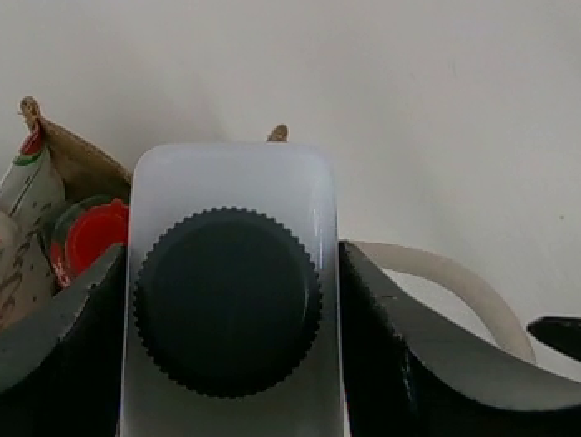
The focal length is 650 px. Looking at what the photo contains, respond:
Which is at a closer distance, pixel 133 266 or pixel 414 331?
pixel 414 331

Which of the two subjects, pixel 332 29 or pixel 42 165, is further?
pixel 332 29

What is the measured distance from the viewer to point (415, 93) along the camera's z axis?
465mm

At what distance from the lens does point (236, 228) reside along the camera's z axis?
0.114 meters

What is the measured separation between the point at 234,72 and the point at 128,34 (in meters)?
0.077

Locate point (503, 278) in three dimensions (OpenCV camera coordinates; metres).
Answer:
(0.146, 0.040, 0.459)

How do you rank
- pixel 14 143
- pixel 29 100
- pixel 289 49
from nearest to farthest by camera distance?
pixel 29 100, pixel 14 143, pixel 289 49

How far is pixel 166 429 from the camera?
13.1 centimetres

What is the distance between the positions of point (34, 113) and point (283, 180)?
0.174 m

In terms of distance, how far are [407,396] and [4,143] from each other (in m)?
0.378

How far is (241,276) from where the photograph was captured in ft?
0.373

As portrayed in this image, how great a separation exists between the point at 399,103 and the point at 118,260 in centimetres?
35.9

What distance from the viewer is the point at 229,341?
11.2cm

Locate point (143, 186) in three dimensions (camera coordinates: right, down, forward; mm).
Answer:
(-30, -7, 131)

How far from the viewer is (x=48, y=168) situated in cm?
28.7

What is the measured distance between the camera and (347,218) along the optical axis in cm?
44.1

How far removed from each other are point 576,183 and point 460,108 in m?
0.100

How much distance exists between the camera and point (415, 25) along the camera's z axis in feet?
1.553

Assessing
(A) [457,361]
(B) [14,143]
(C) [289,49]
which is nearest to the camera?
(A) [457,361]

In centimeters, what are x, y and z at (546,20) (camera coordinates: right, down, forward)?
(19.4, -15.0, 49.7)

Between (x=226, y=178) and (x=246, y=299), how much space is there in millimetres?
29

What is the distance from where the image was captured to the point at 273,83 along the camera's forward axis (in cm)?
44.4

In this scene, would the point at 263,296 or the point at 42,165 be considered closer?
the point at 263,296
